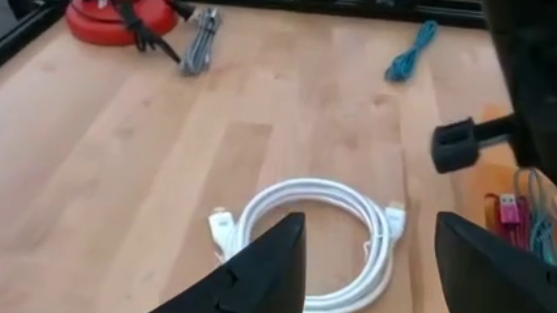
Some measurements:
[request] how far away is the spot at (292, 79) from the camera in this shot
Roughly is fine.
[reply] 54 cm
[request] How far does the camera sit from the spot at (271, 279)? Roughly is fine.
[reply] 7 cm
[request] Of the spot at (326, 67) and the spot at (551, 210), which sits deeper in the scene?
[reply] the spot at (326, 67)
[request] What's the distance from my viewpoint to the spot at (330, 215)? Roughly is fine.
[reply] 38 cm
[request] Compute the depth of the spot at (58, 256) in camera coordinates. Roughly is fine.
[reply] 36 cm
